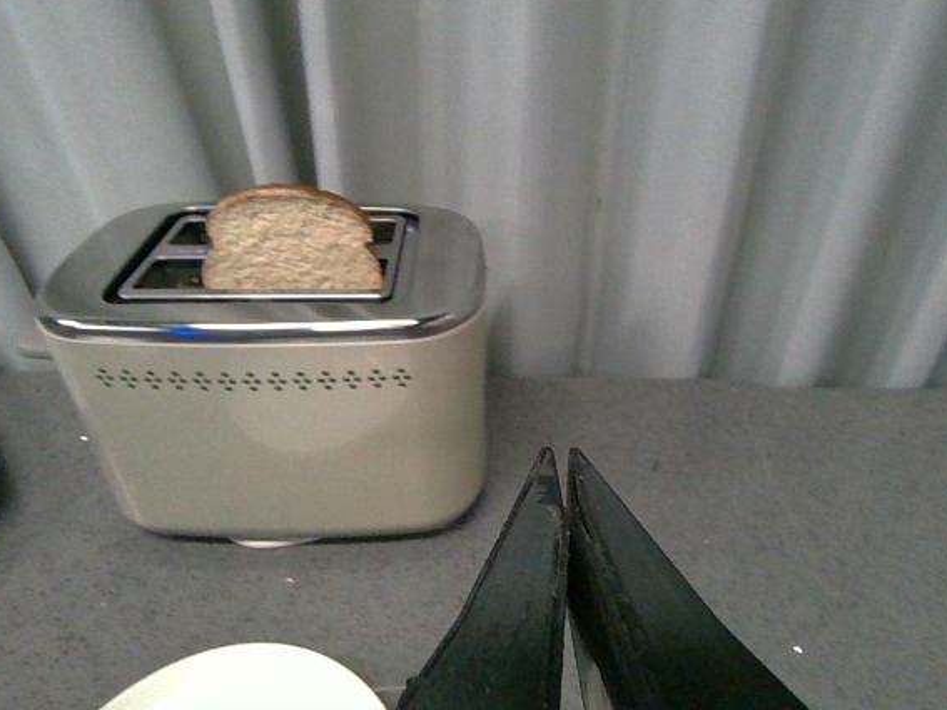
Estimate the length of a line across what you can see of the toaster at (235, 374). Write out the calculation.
Physical size ~ 23.4 cm
Opposite edges: (60, 374), (483, 374)
Size in the image = 483 - 60 = 423 px
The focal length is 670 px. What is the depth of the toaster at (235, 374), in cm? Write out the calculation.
Distance = focal length * physical size / size in the image = 670 * 23.4 / 423 = 37.1 cm
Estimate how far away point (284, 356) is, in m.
0.348
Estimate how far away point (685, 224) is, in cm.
52.9
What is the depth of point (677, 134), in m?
0.497
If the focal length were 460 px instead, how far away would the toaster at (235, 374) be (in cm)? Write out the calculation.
Distance = focal length * physical size / size in the image = 460 * 23.4 / 423 = 25.4 cm
